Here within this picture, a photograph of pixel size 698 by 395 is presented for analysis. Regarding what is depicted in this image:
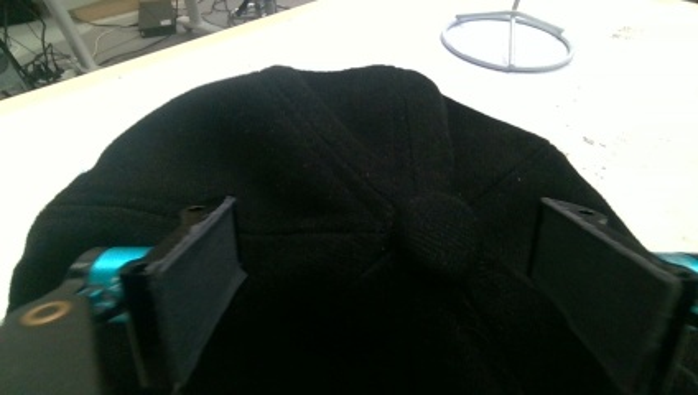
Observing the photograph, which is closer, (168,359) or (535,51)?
(168,359)

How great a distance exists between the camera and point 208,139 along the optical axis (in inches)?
6.09

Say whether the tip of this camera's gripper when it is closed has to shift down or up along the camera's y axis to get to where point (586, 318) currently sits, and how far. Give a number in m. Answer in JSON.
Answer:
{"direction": "down", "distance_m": 0.018}

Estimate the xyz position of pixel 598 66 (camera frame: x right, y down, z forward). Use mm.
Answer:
(245, -129, 348)

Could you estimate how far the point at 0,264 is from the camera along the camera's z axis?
0.187m

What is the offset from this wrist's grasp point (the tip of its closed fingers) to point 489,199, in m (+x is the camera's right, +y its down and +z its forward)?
(0.044, -0.007, 0.022)

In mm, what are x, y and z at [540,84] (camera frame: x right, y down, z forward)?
(174, -102, 322)

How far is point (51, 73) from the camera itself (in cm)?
151.0

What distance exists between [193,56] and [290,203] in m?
0.292

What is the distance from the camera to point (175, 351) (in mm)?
64

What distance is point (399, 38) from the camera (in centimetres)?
38.9

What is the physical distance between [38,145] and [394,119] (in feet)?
0.855

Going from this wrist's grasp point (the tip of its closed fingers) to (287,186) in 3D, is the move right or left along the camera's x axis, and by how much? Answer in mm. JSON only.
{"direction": "left", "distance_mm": 34}

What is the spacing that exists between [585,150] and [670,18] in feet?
1.126

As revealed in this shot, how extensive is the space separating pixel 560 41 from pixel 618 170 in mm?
211

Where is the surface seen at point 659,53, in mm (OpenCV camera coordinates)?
(325, -151, 371)

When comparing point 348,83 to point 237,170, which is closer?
point 237,170

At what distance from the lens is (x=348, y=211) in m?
0.131

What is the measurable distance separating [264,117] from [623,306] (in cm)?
13.9

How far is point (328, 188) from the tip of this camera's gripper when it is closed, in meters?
0.032

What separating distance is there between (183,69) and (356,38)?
180mm

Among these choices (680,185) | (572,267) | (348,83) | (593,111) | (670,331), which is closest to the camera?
(670,331)

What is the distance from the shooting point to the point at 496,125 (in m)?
0.175

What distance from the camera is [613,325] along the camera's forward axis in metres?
0.068

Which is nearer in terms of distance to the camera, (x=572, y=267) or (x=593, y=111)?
(x=572, y=267)

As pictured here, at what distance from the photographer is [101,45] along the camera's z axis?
1775mm

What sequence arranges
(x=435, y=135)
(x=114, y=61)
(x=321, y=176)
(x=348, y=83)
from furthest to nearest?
(x=114, y=61) > (x=348, y=83) > (x=435, y=135) > (x=321, y=176)
